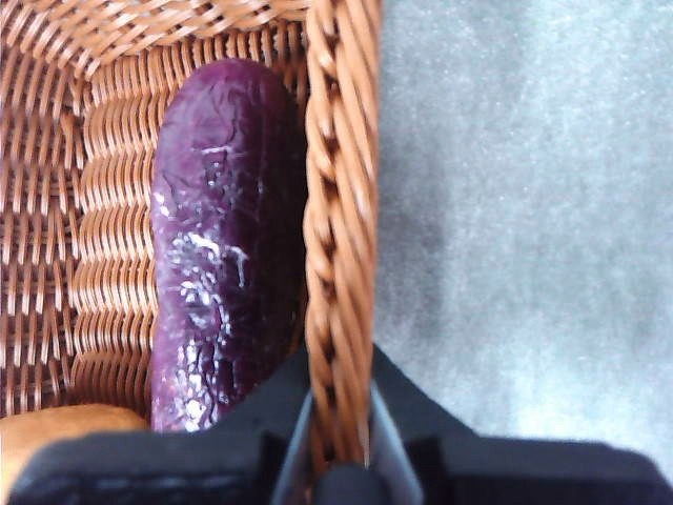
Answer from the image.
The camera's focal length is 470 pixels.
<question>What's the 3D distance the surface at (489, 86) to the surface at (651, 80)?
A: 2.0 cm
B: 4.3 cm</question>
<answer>B</answer>
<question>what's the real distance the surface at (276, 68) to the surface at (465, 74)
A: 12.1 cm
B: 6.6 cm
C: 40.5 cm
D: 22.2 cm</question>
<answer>B</answer>
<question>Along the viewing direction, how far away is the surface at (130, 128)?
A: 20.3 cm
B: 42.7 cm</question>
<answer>A</answer>
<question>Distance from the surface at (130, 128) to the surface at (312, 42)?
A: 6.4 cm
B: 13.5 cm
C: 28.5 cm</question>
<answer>B</answer>
